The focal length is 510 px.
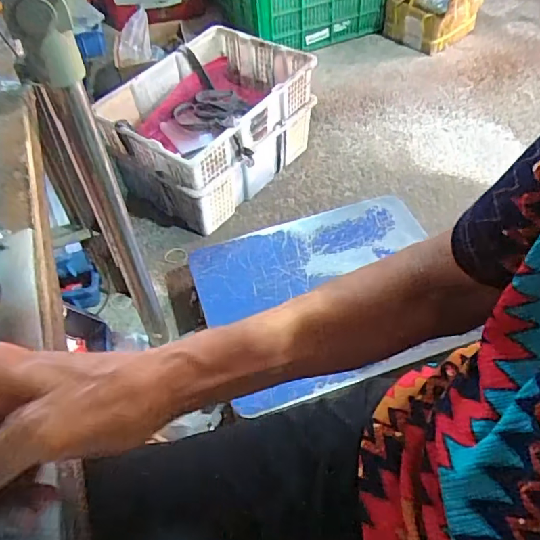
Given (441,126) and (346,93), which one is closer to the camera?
(441,126)

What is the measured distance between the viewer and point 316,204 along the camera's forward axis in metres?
1.406

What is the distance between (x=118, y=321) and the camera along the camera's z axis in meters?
1.171

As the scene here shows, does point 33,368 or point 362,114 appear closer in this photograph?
point 33,368

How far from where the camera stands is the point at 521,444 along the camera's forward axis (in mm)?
237

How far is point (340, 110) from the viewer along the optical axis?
172.1 centimetres

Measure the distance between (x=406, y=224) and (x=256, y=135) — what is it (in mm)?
441

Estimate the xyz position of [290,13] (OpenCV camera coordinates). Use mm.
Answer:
(77, -963, 1870)

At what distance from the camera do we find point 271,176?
145.0cm

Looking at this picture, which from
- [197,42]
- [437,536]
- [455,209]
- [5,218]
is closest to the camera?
[437,536]

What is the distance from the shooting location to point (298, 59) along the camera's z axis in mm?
1398

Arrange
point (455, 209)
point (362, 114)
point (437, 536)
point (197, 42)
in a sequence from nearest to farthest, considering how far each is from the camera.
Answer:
point (437, 536) < point (455, 209) < point (197, 42) < point (362, 114)

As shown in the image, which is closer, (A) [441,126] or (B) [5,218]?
(B) [5,218]

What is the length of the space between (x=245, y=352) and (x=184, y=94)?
139.6cm

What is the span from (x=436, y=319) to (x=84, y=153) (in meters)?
0.491

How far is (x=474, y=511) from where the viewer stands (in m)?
0.243

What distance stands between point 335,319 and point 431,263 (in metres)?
0.070

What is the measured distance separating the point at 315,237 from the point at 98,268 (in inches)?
19.58

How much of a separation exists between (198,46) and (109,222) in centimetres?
99.7

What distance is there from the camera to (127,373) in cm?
22.5

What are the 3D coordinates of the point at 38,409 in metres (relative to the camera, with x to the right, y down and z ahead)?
(-0.092, 0.055, 0.204)

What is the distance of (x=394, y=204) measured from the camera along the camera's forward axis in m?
1.197

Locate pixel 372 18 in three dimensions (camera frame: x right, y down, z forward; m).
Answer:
(0.407, -1.000, 1.987)
